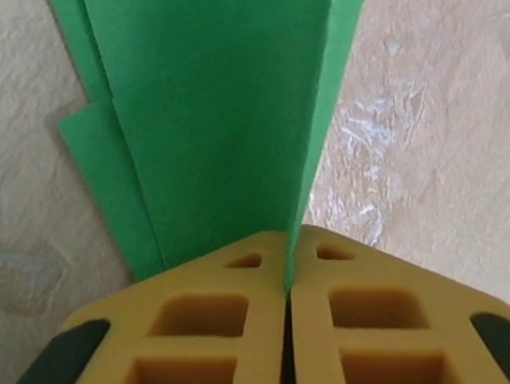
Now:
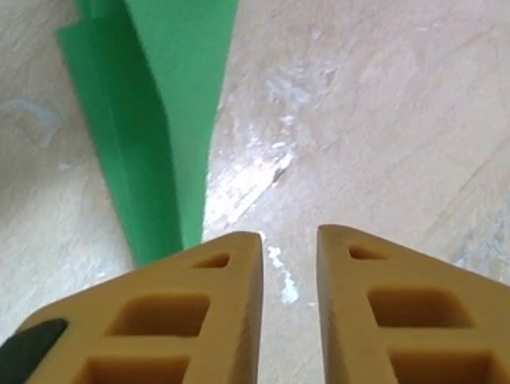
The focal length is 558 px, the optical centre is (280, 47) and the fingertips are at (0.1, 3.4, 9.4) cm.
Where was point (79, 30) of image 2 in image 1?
[83, 116]
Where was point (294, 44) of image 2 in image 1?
[369, 68]
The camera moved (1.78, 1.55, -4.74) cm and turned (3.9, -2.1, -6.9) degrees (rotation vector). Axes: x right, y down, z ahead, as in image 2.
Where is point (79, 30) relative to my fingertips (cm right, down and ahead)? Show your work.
In image 1: (83, 116)
Lens distortion: small
Corrected for the turn = (83, 116) rotated by (-3.9, 2.1, 6.9) degrees = (95, 131)
Parallax in y = 131 − 30 = 101 px
Pixels from centre = 131 − 47 = 84 px
Depth = (focal length × move down − pixels from centre × move ahead) ÷ parallax = (558 × 1.55 − 84 × (-4.74)) ÷ 101 = (864.9 − (-398.16)) ÷ 101 = 1263.06 ÷ 101 = 12.5 cm
Right of the camera = (x − centre x) × depth ÷ focal length = (79 − 280) × 12.5 ÷ 558 = -4.5 cm
Down from the camera = (y − centre y) × depth ÷ focal length = (30 − 47) × 12.5 ÷ 558 = -0.4 cm
Offset = (right, down, depth) − fingertips = (-4.5, -0.4, 12.5) − (0.1, 3.4, 9.4) = (-4.6, -3.8, 3.1) cm
Between the fingers? no
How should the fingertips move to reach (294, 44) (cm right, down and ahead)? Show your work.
In image 1: (369, 68)
Lens distortion: small
Corrected for the turn = (369, 68) rotated by (-3.9, 2.1, 6.9) degrees = (385, 118)
Parallax in x = 385 − 294 = 91 px
Pixels from centre = 385 − 280 = 105 px
Depth = (focal length × move right − pixels from centre × move ahead) ÷ parallax = (558 × 1.78 − 105 × (-4.74)) ÷ 91 = (993.24 − (-497.7)) ÷ 91 = 1490.94 ÷ 91 = 16.4 cm
Right of the camera = (x − centre x) × depth ÷ focal length = (294 − 280) × 16.4 ÷ 558 = 0.4 cm
Down from the camera = (y − centre y) × depth ÷ focal length = (44 − 47) × 16.4 ÷ 558 = -0.1 cm
Offset = (right, down, depth) − fingertips = (0.4, -0.1, 16.4) − (0.1, 3.4, 9.4) = (0.3, -3.5, 7.0) cm
Between the fingers? no
